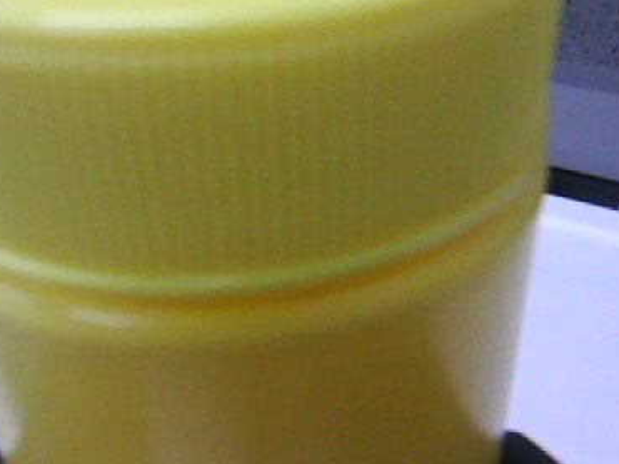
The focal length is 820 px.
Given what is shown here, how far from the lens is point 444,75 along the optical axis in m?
0.061

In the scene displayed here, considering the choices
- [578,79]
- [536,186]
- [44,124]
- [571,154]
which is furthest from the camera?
[571,154]

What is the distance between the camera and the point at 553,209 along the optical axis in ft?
1.093

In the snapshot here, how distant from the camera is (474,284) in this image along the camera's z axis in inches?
3.10

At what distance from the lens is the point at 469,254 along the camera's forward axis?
0.076 meters

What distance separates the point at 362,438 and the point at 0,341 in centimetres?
3.2

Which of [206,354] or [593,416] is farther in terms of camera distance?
[593,416]

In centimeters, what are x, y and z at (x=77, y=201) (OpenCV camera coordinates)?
(-1.6, -0.2, 5.7)

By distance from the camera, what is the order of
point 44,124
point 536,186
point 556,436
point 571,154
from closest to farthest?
1. point 44,124
2. point 536,186
3. point 556,436
4. point 571,154

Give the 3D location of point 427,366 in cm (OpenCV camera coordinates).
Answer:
(1.1, 1.2, 7.4)

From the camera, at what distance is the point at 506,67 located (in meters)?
0.071

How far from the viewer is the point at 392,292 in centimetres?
6.7

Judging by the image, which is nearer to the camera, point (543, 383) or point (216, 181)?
point (216, 181)

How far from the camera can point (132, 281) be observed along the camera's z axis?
6.0cm

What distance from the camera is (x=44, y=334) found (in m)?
0.063

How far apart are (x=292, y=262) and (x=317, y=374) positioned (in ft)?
0.034

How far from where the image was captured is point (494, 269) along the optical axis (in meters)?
0.084

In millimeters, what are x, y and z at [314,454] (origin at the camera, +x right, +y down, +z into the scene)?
(0, 19, 70)

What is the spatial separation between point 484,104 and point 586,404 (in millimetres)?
202

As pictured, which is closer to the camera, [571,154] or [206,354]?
[206,354]

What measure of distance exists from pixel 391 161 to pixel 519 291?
4.3cm

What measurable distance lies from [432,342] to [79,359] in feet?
0.102
